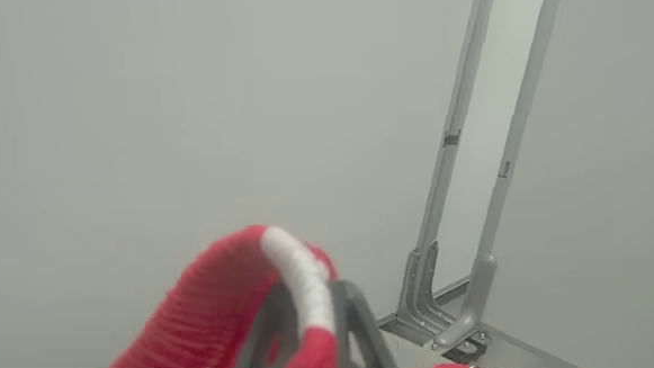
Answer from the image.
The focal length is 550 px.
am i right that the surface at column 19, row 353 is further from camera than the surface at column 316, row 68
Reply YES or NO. NO
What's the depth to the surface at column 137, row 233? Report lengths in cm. 67.6 cm
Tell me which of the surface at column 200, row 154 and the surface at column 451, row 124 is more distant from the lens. the surface at column 451, row 124
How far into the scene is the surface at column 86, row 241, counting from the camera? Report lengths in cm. 62.6 cm
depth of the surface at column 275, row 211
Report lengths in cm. 84.0 cm
